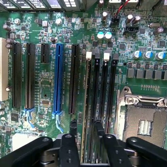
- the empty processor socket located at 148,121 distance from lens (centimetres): 17.9
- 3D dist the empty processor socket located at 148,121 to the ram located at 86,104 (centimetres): 8.2
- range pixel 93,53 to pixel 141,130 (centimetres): 11.7
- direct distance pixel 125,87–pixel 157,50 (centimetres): 5.8
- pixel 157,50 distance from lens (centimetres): 17.1
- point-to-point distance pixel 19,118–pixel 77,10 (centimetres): 17.1
